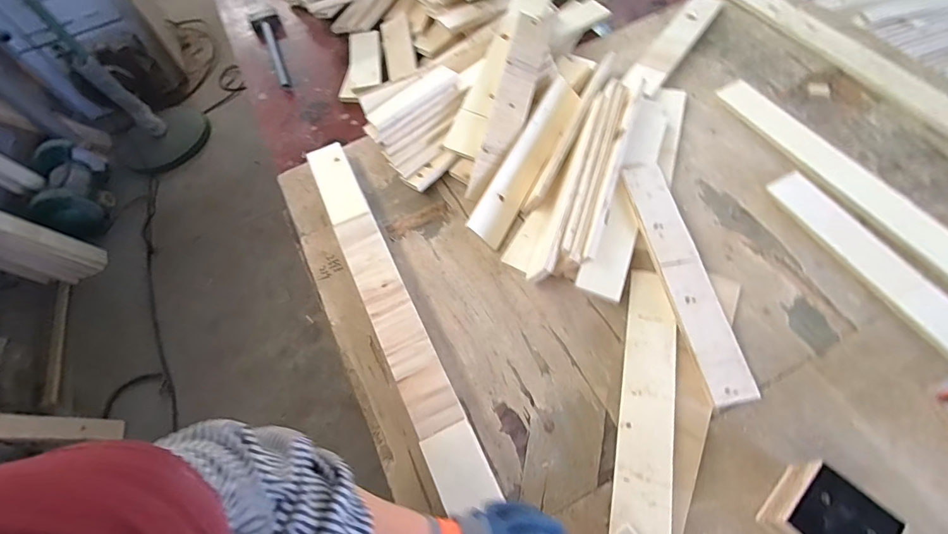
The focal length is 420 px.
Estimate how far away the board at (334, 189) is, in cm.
80.9
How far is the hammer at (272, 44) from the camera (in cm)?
108.7
